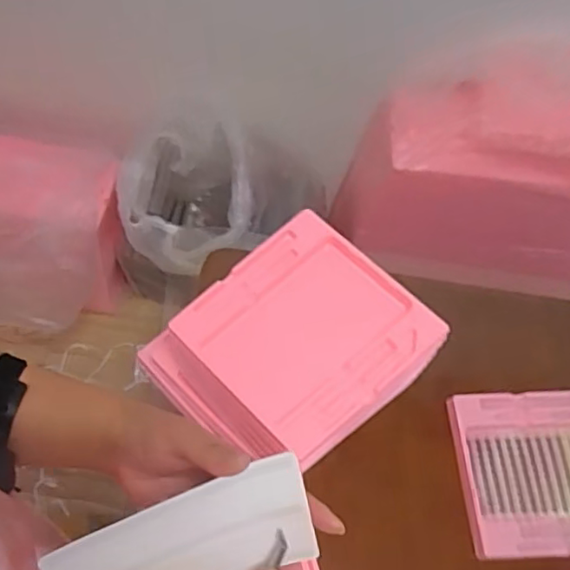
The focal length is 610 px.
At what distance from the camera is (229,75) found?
1269 millimetres

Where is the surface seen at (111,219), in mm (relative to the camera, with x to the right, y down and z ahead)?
(-412, -150, 1449)

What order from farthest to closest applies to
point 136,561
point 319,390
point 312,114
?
1. point 312,114
2. point 319,390
3. point 136,561

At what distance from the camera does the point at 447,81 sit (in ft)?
4.13

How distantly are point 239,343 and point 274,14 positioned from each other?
2.297ft

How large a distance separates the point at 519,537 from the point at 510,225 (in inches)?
31.17

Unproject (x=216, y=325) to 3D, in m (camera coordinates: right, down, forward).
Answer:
(-0.069, 0.042, 0.613)

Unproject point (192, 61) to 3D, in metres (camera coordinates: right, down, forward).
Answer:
(-0.184, -0.405, 1.236)

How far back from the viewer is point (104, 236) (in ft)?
4.88

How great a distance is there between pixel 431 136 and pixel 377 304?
694 millimetres

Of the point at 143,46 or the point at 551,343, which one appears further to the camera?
the point at 143,46

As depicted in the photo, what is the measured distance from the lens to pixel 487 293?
864mm

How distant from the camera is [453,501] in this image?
28.21 inches

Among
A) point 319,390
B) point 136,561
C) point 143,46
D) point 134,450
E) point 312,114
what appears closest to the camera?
point 136,561

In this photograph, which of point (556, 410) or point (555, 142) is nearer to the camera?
point (556, 410)

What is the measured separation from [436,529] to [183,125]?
1.01m

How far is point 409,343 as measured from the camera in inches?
23.39

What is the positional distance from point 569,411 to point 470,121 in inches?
24.21

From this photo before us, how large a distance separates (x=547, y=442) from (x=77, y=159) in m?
1.06

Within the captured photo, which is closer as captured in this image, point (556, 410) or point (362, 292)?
point (362, 292)

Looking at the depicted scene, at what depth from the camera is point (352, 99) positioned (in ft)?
4.30

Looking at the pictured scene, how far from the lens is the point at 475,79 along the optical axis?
4.109 feet

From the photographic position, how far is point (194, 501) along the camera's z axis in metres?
0.36
